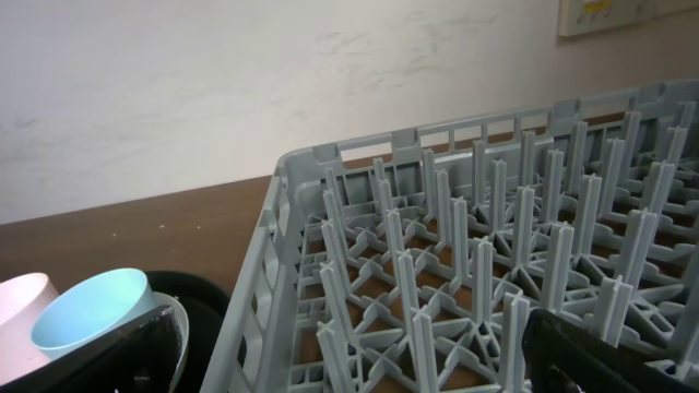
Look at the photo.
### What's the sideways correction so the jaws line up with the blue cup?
It comes to 204 mm left.

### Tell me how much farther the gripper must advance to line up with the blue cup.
Still 144 mm.

